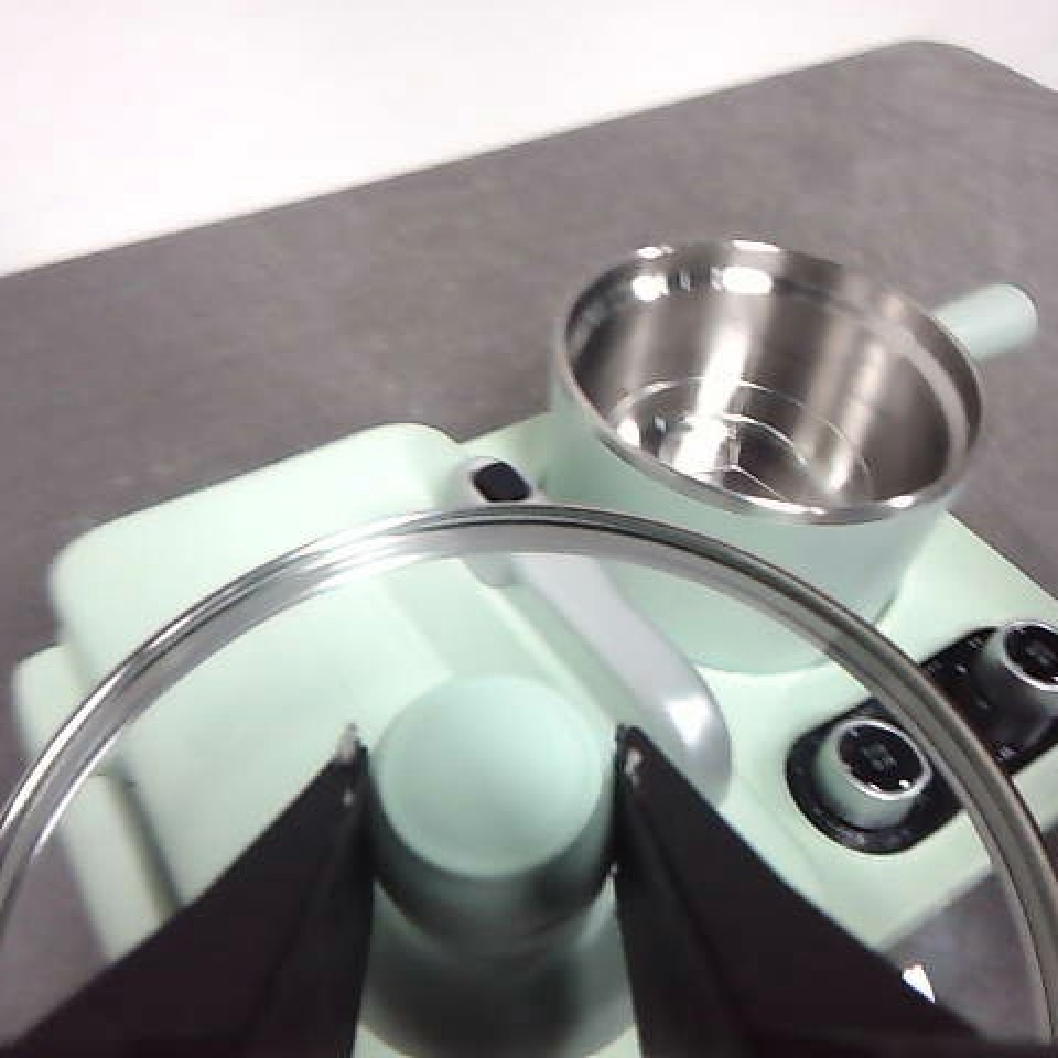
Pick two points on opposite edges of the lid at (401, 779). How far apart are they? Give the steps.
Actual size ≈ 15.7 cm
Opposite edges: (23, 779), (1006, 779)
Apparent size = 1006 − 23 = 983 px
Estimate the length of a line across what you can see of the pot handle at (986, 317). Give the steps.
Actual size ≈ 2.9 cm
Opposite edges: (976, 292), (1001, 351)
Apparent size = √((1001 − 976)² + (351 − 292)²) = 64 px
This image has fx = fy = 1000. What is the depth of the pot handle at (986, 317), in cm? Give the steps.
Depth = focal length × actual size ÷ apparent size = 1000 × 2.9 ÷ 64 = 45.3 cm
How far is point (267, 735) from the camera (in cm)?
31.6
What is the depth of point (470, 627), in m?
0.35
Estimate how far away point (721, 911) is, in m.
0.08
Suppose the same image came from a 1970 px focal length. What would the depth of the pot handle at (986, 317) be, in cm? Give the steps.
Depth = focal length × actual size ÷ apparent size = 1970 × 2.9 ÷ 64 = 89.3 cm
